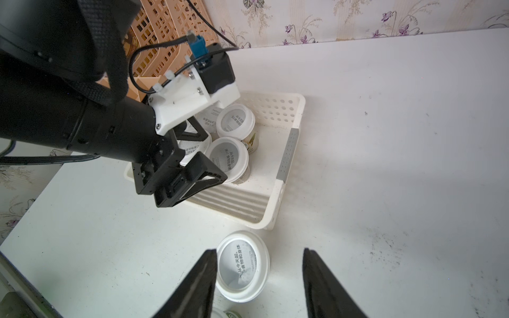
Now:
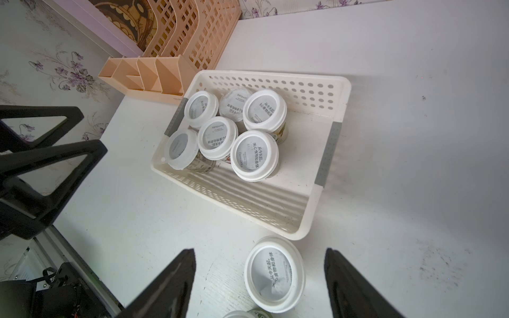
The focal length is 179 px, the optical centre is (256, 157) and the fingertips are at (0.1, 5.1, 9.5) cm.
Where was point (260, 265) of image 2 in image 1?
[228, 259]
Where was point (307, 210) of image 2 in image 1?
[269, 201]
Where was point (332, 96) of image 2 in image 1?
[292, 110]
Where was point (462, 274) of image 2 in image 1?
[402, 254]
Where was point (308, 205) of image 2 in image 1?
[271, 196]
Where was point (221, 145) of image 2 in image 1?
[195, 151]
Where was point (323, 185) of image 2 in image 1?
[283, 180]
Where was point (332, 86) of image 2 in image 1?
[292, 101]
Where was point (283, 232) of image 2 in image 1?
[248, 223]
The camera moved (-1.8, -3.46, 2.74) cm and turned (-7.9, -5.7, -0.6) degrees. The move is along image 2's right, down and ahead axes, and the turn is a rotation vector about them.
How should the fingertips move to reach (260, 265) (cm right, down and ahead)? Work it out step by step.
Same point in image 1: (228, 259)
Lens distortion: small
Corrected for the turn = (228, 259) rotated by (7.9, 5.7, 0.6) degrees = (246, 227)
Parallax in y = 227 − 265 = -38 px
Pixels from centre = 227 − 157 = 70 px
Depth = (focal length × move down − pixels from centre × move ahead) / parallax = (179 × (-3.46) − 70 × 2.74) / (-38) = (-619.34 − 191.8) / (-38) = -811.14 / (-38) = 21.3 cm
Right of the camera ≈ 0.5 cm
Down from the camera ≈ 12.0 cm
From the fingertips = (right, down, depth) − fingertips = (0.5, 12.0, 21.3) − (0.1, 5.1, 9.5) = (0.4, 6.9, 11.8) cm
Between the fingers? no
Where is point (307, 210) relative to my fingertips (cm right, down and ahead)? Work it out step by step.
Same point in image 1: (269, 201)
Lens distortion: small
Corrected for the turn = (269, 201) rotated by (7.9, 5.7, 0.6) degrees = (286, 176)
Parallax in y = 176 − 210 = -34 px
Pixels from centre = 176 − 157 = 19 px
Depth = (focal length × move down − pixels from centre × move ahead) / parallax = (179 × (-3.46) − 19 × 2.74) / (-34) = (-619.34 − 52.06) / (-34) = -671.4 / (-34) = 19.7 cm
Right of the camera ≈ 5.6 cm
Down from the camera ≈ 5.4 cm
From the fingertips = (right, down, depth) − fingertips = (5.6, 5.4, 19.7) − (0.1, 5.1, 9.5) = (5.5, 0.3, 10.2) cm
Between the fingers? no
